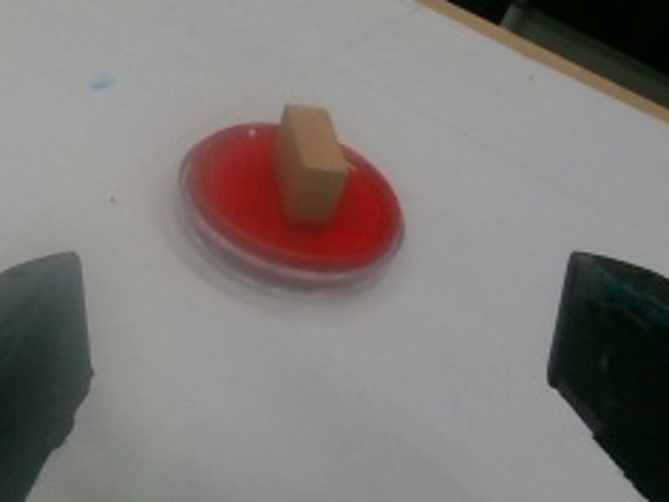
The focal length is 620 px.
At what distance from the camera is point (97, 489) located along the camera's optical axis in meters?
0.13

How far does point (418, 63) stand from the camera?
0.37 meters

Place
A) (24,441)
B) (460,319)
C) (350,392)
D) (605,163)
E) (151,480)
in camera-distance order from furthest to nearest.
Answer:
1. (605,163)
2. (460,319)
3. (350,392)
4. (151,480)
5. (24,441)

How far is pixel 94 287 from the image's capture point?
0.569ft

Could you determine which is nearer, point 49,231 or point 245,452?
point 245,452

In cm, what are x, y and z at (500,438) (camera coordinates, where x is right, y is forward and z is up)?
(4.8, 18.5, -5.5)

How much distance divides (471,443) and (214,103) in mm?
174

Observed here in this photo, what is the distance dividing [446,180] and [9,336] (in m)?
0.23

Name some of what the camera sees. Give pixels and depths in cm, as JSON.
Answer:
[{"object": "rectangular wooden stamp block", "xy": [313, 165], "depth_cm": 18.4}]

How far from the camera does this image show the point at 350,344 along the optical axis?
7.50 inches

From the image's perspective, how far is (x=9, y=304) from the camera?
75mm

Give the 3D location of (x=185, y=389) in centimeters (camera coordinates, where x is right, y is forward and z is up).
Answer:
(-3.9, 15.9, -3.7)

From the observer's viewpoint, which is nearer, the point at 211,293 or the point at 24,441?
the point at 24,441

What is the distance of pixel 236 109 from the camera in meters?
0.27

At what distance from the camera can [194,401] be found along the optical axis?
0.518ft

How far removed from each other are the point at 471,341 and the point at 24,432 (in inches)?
6.41

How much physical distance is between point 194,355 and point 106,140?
101mm

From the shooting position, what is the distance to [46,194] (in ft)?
0.64
